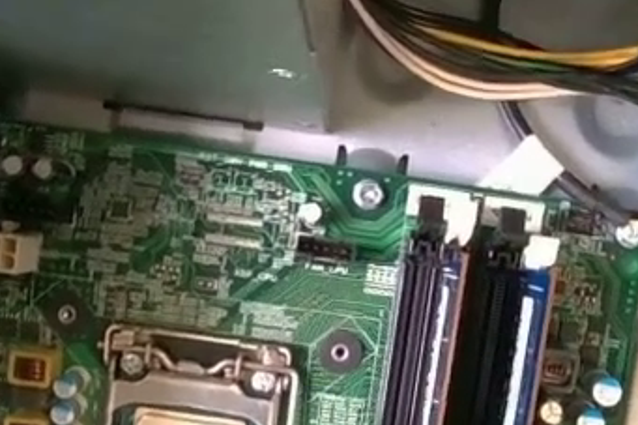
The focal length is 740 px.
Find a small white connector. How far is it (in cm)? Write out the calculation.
Pixel: (8, 253)
Opposite edges: (6, 274), (12, 228)
Span in pixels = sqrt((12 - 6)^2 + (274 - 228)^2) = 46 px
True span ≈ 1.2 cm
Distance = focal length * true span / span in pixels = 740 * 1.2 / 46 = 19.3 cm
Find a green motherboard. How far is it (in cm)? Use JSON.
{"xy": [19, 315], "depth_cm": 20.0}
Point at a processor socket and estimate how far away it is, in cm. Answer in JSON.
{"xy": [203, 405], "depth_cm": 19.9}
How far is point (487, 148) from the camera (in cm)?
20.7
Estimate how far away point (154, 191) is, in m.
0.197
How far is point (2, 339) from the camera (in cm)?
20.1
